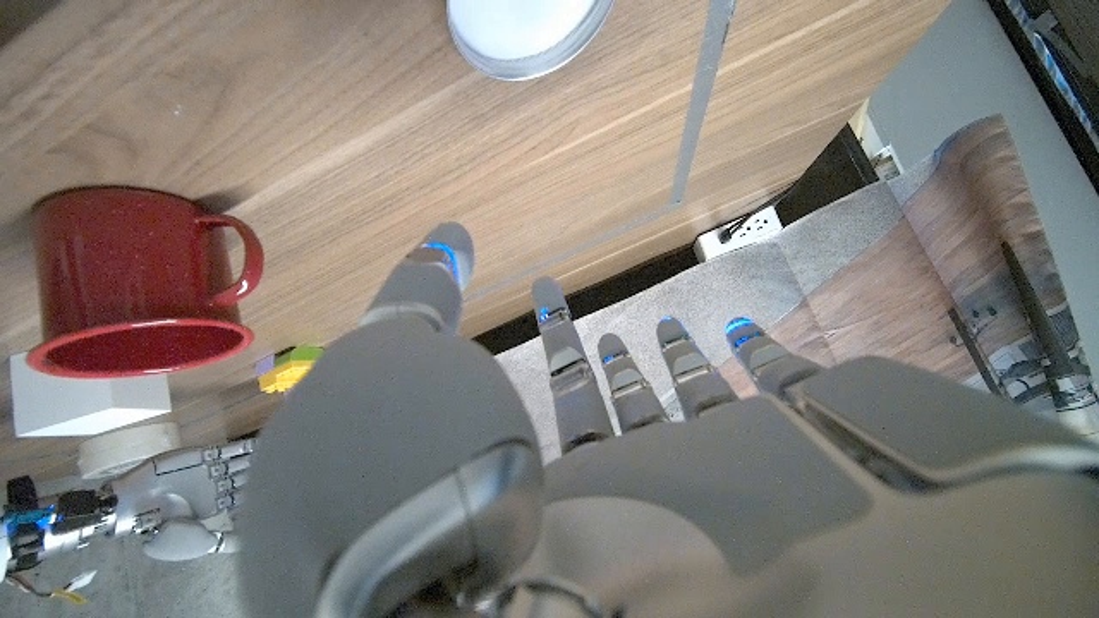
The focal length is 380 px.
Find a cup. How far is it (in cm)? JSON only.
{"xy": [139, 290], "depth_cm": 19.9}
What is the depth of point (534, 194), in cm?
37.3
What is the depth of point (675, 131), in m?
0.354
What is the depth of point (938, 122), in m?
1.325
